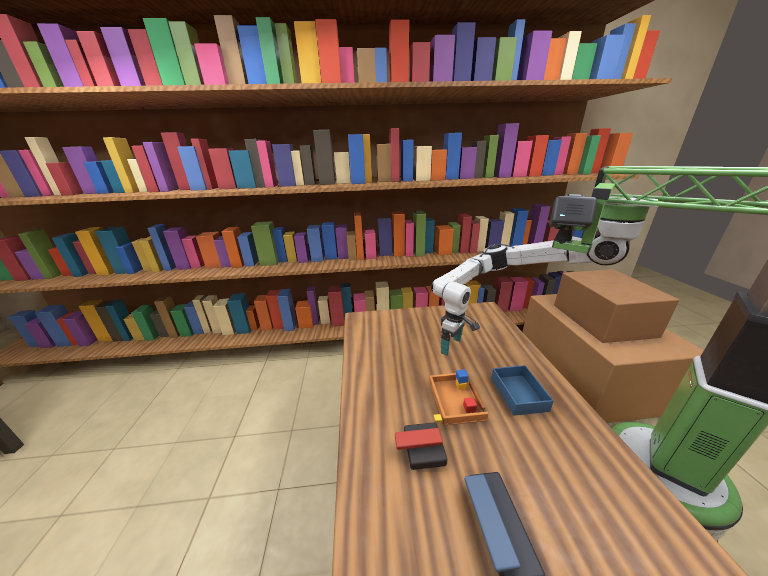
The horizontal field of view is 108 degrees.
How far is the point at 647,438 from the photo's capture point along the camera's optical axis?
1187mm

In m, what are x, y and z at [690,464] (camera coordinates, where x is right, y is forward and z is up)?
(1.050, 0.969, -0.605)

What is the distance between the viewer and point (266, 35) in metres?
1.62

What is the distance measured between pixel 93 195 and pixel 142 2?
120.5cm

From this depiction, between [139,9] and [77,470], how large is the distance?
2812mm

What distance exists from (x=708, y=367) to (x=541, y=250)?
61.6cm

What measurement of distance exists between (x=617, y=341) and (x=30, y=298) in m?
5.24

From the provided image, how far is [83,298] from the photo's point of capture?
2762mm

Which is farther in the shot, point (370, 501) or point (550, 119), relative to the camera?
point (550, 119)

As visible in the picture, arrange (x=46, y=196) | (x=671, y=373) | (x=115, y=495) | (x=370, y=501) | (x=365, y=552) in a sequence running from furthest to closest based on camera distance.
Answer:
1. (x=46, y=196)
2. (x=671, y=373)
3. (x=115, y=495)
4. (x=370, y=501)
5. (x=365, y=552)

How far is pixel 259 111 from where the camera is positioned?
2.24 m

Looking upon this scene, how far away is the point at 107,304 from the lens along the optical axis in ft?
7.60

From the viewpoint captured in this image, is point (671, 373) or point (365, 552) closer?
point (365, 552)

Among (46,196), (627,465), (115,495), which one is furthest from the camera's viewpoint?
(46,196)

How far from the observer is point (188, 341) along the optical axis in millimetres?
2403

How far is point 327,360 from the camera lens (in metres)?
2.44

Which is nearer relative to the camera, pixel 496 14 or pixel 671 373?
pixel 671 373

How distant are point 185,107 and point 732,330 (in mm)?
3208

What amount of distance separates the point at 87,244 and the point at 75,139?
2.963ft

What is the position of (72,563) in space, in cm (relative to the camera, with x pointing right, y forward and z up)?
(-139.4, 126.5, -123.3)

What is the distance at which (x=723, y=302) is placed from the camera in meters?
3.12

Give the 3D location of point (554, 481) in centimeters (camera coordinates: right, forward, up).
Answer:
(47.4, 78.7, -53.8)

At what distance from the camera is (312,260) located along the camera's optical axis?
7.445ft
